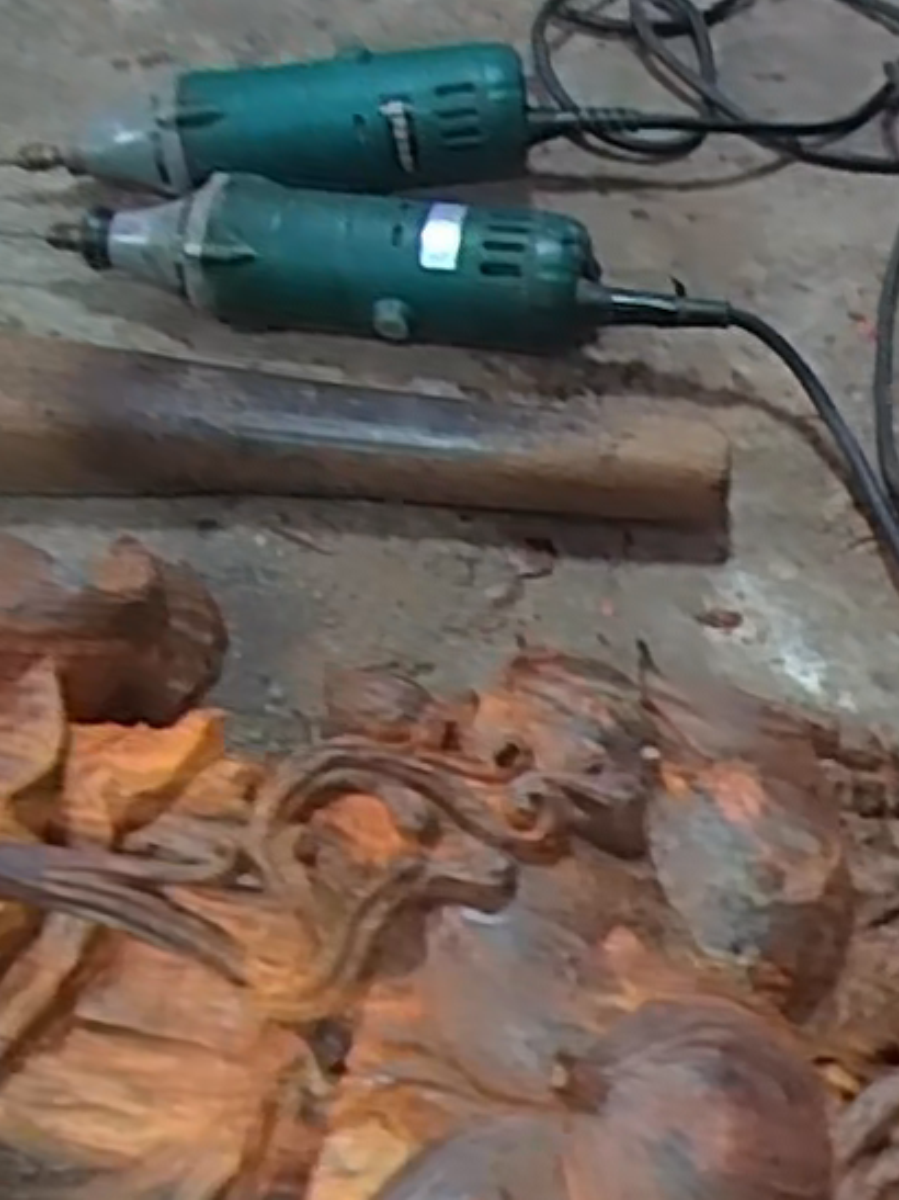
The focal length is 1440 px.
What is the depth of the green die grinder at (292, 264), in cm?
56.2
